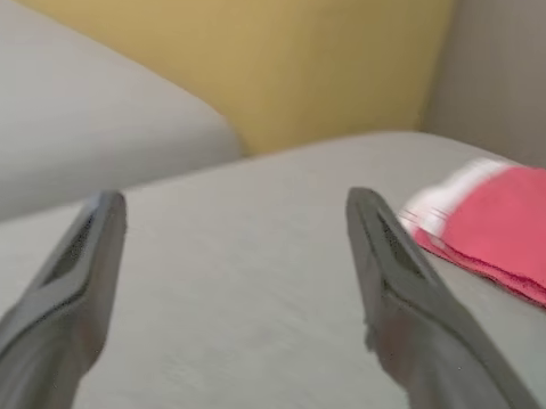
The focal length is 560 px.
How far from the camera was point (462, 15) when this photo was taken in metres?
0.84

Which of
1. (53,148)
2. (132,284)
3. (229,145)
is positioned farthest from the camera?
(229,145)

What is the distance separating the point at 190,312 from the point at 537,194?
0.28 m

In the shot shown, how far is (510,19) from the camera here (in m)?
0.79

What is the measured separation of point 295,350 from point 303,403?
0.03m

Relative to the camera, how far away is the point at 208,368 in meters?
0.28

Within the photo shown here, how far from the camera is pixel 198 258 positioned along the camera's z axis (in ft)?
1.18

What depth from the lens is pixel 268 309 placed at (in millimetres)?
321

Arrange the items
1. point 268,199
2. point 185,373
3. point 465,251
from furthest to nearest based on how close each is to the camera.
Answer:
point 268,199
point 465,251
point 185,373

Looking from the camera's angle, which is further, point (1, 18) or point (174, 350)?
point (1, 18)

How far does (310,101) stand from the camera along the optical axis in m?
0.70

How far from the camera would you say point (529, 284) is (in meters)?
0.37

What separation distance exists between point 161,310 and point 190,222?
10.3 cm

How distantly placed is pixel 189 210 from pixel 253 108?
0.34 meters

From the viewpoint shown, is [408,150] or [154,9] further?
[154,9]

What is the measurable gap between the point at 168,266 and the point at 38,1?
1047 mm

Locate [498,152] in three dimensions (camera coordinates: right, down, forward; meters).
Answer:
(0.336, -0.080, 0.850)

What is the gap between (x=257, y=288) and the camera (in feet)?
1.11

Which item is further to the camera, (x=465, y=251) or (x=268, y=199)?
(x=268, y=199)

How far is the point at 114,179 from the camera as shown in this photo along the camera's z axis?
1.832 feet

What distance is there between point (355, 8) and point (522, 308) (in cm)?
42.6

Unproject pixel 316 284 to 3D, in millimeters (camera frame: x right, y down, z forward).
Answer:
(26, 49, 350)

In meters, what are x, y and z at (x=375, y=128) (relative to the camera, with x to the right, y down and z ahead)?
(0.142, -0.108, 0.785)
